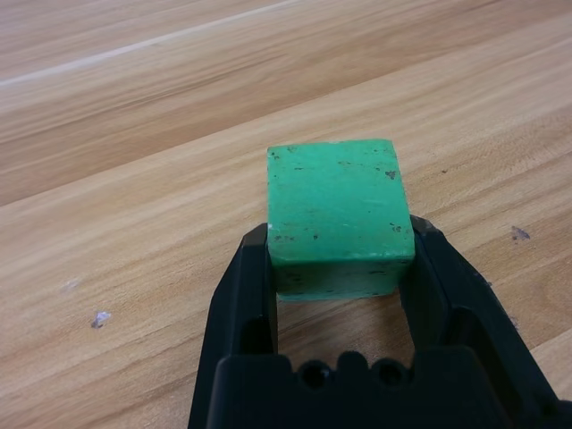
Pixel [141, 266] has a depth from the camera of 13.6cm.
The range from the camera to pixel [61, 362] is 11.9cm.
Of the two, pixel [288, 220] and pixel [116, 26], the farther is pixel [116, 26].
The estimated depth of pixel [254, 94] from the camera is 18.2cm.
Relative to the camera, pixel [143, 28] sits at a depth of 21.5cm.
